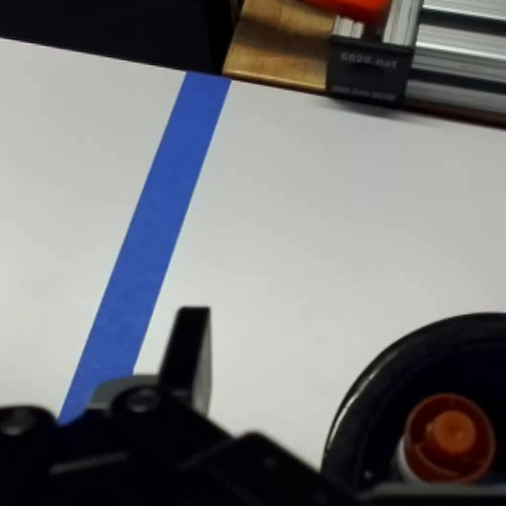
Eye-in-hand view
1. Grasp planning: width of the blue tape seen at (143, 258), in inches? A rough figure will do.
About 1in, judging by the image.
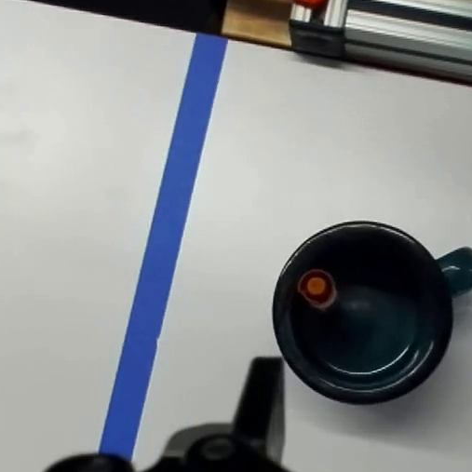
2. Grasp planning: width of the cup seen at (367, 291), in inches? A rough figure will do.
About 4in, judging by the image.
